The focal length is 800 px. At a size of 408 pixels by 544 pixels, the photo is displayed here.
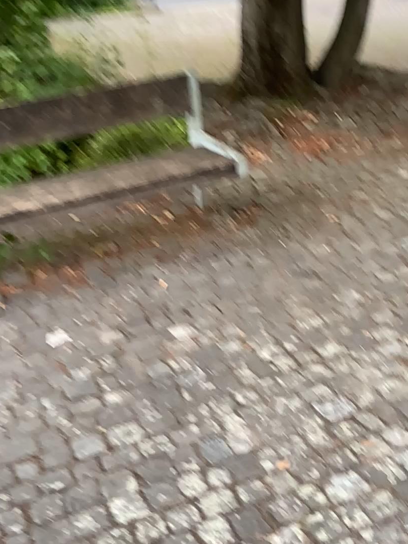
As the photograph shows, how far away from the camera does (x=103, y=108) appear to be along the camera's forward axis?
13.0ft

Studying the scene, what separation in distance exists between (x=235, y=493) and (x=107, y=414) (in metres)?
0.57

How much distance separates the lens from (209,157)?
3895 millimetres

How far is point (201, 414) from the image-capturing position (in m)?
2.55

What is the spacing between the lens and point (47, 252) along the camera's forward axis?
12.9ft

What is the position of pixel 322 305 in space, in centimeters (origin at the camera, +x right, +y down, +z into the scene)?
(46, 13, 315)

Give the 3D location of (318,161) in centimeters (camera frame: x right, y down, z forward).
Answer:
(71, -68, 492)

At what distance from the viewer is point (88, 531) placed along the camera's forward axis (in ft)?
6.96

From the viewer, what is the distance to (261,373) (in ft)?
8.97

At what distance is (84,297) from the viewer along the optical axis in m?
3.42

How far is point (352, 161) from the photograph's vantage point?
192 inches

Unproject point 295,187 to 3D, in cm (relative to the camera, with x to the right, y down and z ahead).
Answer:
(51, -47, 447)

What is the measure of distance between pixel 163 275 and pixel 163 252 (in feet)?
0.90

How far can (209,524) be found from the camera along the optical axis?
211cm
